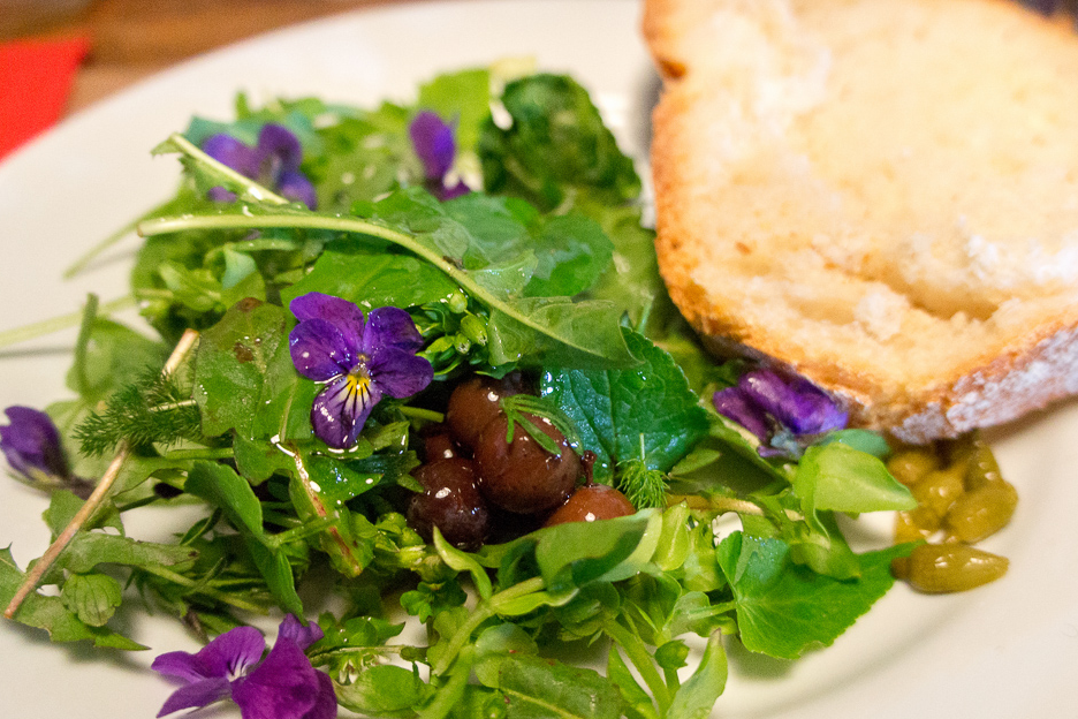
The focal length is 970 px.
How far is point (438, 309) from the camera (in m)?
0.173
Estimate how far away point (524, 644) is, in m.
0.167
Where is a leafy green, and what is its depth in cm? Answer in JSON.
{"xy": [7, 583], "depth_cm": 16.4}
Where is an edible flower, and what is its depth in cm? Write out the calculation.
Location: (257, 681)
Opposite edges: (152, 666), (335, 691)
Size in pixels = sqrt((335 - 152)**2 + (691 - 666)**2) = 185 px
Actual size ~ 3.0 cm
Depth = focal length * actual size / size in pixels = 970 * 3.0 / 185 = 15.7 cm
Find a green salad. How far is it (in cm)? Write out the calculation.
Location: (435, 446)
Opposite edges: (74, 361), (995, 576)
Size in pixels = sqrt((995 - 74)**2 + (576 - 361)**2) = 946 px
Actual size ~ 16.9 cm
Depth = focal length * actual size / size in pixels = 970 * 16.9 / 946 = 17.3 cm
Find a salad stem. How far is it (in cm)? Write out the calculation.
Location: (362, 229)
Opposite edges: (137, 226), (602, 360)
Size in pixels = sqrt((602 - 137)**2 + (360 - 226)**2) = 484 px
Actual size ~ 8.9 cm
Depth = focal length * actual size / size in pixels = 970 * 8.9 / 484 = 17.8 cm
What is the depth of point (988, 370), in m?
0.192
